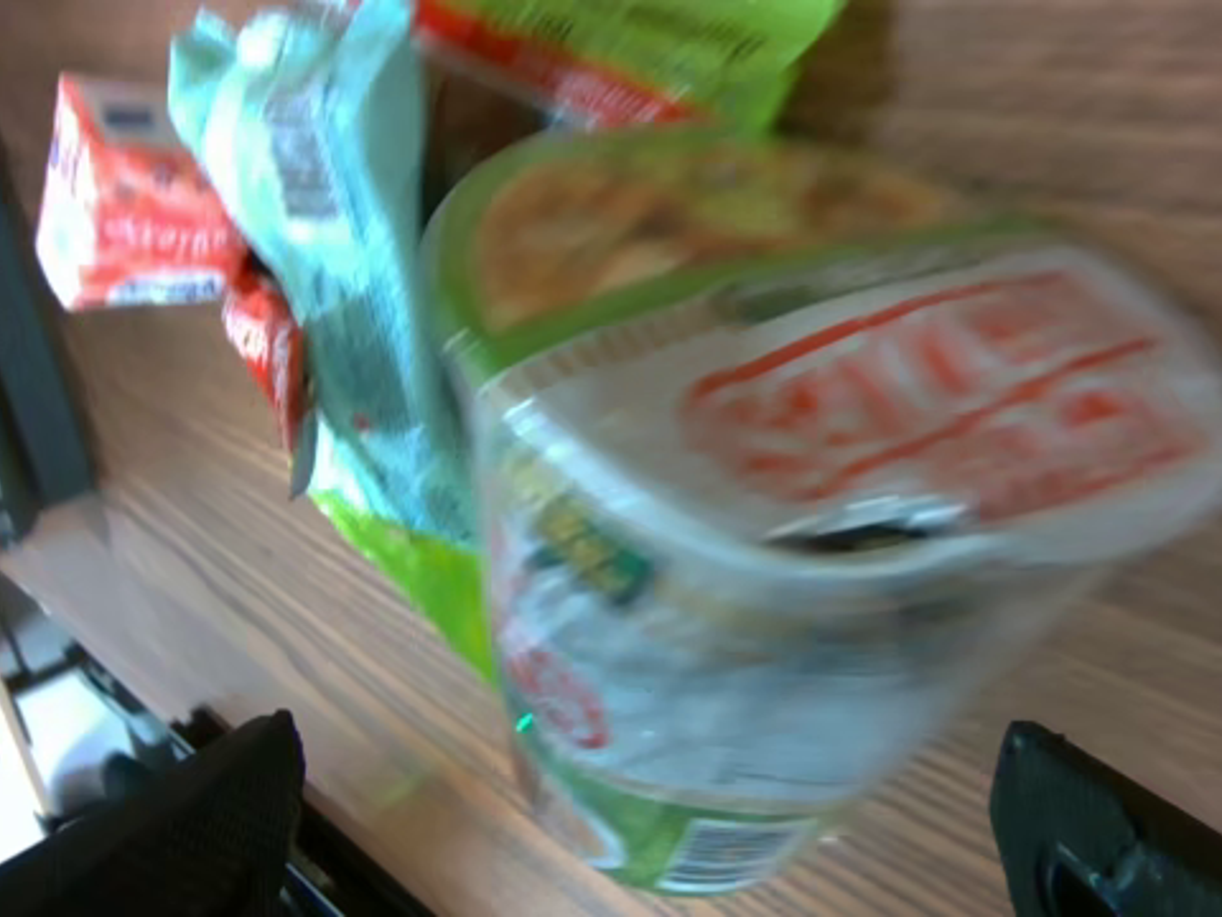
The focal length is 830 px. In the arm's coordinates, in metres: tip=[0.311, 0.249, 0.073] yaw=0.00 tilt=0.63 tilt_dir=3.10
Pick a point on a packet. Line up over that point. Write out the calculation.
Packet: pixel (141, 243)
Spot straight below the gripper: (659, 745)
Gap right in the picture ~ -0.218 m
Gap up in the picture ~ 0.033 m
Picture right, in the arm's axes = (cos(yaw), sin(yaw)) = (cos(0.00), sin(0.00)) = (1.000, 0.000)
Picture up, in the arm's axes = (-sin(yaw), cos(yaw)) = (0.000, 1.000)
Move = gap right * picture right + gap up * picture up = -0.218 * (1.000, 0.000) + 0.033 * (0.000, 1.000) = (-0.218, 0.033) m
Target = tip + move = (0.311, 0.249) + (-0.218, 0.033) = (0.093, 0.282) m
Length of the move = sqrt((-0.218)**2 + 0.033**2) = 0.220 m
Lined up before the move (within 0.02 m)? 0.220 >= 0.02, so no
